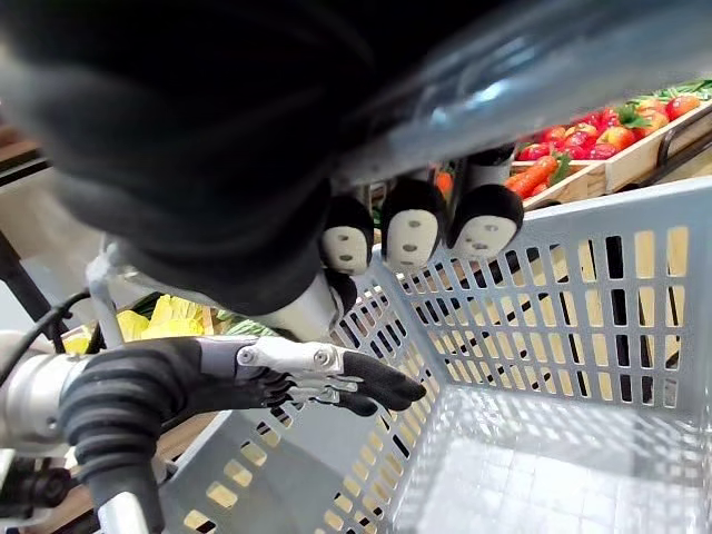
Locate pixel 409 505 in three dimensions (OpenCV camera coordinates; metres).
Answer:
(0.057, 0.209, 0.314)

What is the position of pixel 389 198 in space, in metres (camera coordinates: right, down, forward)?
(0.010, -0.020, 0.081)

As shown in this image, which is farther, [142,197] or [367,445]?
[367,445]

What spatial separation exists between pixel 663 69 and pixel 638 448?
33.1 cm

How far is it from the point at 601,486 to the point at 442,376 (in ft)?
0.52

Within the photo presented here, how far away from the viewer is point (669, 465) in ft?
0.82

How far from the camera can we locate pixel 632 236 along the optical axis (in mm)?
211

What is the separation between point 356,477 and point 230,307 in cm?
26.6

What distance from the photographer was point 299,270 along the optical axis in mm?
79

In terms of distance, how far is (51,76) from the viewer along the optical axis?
0.04 m

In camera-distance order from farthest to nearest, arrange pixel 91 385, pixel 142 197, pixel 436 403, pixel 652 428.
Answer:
1. pixel 436 403
2. pixel 652 428
3. pixel 91 385
4. pixel 142 197

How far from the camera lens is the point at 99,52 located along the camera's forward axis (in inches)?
1.73

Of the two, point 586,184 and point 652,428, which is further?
point 586,184

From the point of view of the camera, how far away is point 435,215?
0.08 meters

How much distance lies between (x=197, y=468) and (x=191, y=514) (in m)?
0.03

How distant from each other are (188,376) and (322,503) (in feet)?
0.50

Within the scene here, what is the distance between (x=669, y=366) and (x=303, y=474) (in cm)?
29.4

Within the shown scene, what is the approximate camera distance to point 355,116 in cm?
6.6

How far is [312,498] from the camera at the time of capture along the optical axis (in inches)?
10.06

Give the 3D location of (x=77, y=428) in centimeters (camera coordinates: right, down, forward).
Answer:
(-13.2, 7.2, 16.2)

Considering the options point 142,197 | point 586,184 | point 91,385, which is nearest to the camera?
point 142,197

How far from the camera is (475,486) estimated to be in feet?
0.99
